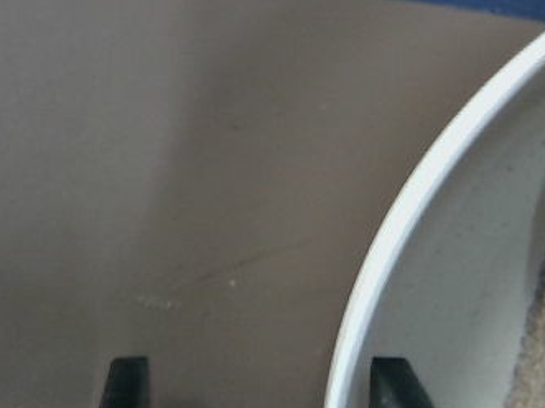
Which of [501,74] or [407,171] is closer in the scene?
[501,74]

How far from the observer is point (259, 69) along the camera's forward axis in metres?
0.149

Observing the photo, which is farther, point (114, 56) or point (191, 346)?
point (191, 346)

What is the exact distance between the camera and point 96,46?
0.137 metres

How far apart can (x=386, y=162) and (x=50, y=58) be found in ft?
0.238

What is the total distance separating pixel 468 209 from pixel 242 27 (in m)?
0.062

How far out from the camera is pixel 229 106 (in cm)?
14.9

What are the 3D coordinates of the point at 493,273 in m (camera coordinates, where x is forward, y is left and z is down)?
(0.173, -0.047, 0.015)

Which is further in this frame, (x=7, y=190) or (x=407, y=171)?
(x=407, y=171)

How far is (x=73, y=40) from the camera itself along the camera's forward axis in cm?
13.5

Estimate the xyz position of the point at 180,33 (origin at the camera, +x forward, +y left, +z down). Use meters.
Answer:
(0.141, 0.017, -0.032)

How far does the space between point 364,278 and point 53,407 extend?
68mm

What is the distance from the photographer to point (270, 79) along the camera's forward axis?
0.492 feet

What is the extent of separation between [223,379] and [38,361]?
3.9 cm

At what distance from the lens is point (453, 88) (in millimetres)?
163

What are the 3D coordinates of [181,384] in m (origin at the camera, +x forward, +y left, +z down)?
(0.165, 0.019, 0.038)

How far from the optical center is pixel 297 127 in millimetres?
155

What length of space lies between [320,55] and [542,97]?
4.6cm

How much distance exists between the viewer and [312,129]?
0.512 feet

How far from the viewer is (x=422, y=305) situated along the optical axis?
16.9cm

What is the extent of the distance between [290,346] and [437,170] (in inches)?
2.11
